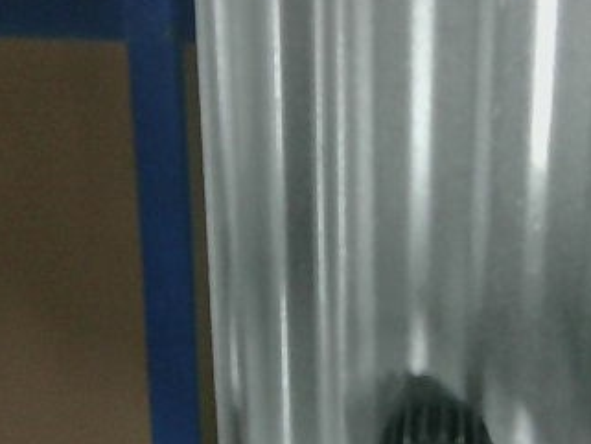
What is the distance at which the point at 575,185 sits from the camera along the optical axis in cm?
14.2

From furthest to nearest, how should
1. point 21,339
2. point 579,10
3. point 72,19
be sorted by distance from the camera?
point 21,339 → point 72,19 → point 579,10

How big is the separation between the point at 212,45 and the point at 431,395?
0.075 m

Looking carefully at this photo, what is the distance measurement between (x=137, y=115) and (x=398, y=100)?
4.7 cm

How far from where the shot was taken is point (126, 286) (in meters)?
0.168

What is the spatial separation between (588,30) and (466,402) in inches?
2.79

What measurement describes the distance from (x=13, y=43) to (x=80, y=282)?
0.150 feet

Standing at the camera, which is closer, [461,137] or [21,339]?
[461,137]

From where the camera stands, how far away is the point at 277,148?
151mm

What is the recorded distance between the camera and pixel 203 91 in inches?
5.94

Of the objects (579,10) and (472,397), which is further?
(472,397)

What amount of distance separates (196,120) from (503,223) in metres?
0.057

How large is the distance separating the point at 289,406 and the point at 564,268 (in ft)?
0.192

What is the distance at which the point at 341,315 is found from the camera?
0.158 m

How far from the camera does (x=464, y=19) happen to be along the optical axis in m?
0.138

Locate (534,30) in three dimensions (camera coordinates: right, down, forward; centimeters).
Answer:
(3.9, -3.1, 13.6)

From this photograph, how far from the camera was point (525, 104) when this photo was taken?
0.459 feet

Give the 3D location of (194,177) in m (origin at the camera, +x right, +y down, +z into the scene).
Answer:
(-0.018, -0.008, 0.158)

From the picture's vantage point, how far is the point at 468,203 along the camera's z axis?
147 millimetres

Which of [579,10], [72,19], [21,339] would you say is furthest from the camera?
[21,339]

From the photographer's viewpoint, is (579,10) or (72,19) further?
(72,19)

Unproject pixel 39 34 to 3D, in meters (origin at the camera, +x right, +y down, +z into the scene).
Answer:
(-0.045, -0.033, 0.157)

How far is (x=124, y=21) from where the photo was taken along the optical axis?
153mm
